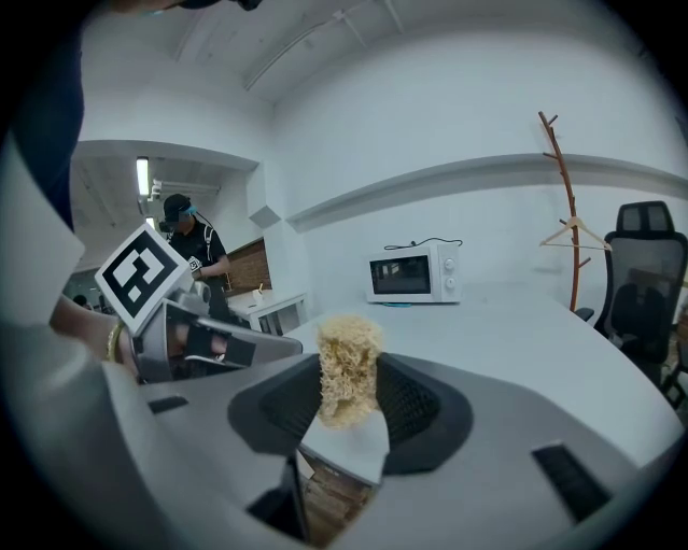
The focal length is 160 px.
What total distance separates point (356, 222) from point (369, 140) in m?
0.632

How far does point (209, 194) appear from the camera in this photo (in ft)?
8.806

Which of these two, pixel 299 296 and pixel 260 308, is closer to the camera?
pixel 260 308

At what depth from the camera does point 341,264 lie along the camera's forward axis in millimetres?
1439

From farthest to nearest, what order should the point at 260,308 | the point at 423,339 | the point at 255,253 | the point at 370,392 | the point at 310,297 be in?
the point at 255,253
the point at 310,297
the point at 260,308
the point at 423,339
the point at 370,392

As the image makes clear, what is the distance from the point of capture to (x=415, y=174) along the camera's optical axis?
0.896 m

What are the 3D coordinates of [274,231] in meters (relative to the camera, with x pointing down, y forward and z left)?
(-0.460, 1.636, 0.750)

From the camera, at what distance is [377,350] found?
0.337 feet

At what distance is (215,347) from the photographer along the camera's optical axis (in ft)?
0.349

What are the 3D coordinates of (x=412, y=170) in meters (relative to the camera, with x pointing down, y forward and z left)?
(-0.647, 0.857, -0.424)

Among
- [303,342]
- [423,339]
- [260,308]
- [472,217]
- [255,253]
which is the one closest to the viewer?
[423,339]

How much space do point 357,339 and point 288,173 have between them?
5.921 ft

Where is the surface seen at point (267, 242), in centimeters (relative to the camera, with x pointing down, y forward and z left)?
(-36.7, 174.0, 87.2)

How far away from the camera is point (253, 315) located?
1.019m

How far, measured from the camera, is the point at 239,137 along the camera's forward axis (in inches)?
46.98

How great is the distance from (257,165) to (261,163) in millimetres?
70

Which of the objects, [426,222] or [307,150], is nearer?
[426,222]

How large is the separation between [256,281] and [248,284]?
32.6 cm

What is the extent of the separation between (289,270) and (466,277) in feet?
4.944

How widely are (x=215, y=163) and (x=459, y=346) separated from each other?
2.227 m

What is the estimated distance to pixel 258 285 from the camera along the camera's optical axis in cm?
231.0

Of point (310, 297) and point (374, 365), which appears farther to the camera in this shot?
point (310, 297)

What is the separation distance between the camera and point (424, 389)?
0.199 ft
